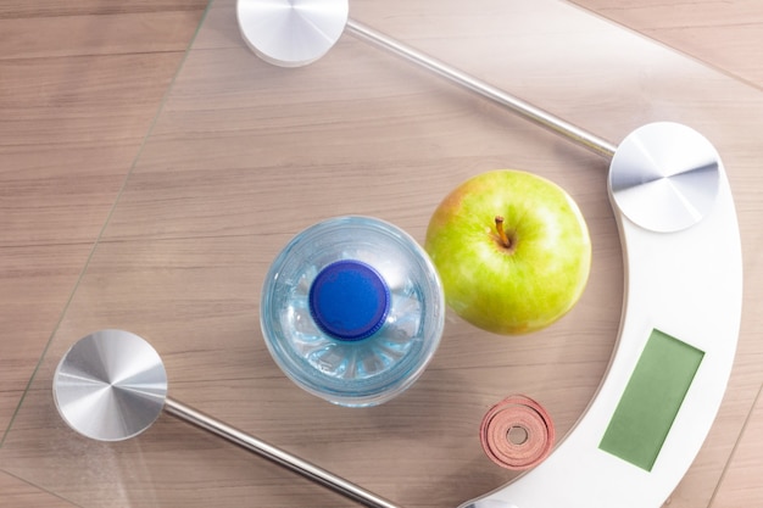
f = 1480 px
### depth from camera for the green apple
About 62.6 centimeters.

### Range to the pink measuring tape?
About 65.3 centimeters.

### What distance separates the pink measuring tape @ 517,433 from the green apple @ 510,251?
About 8.5 centimeters.

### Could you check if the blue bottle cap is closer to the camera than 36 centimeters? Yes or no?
No.

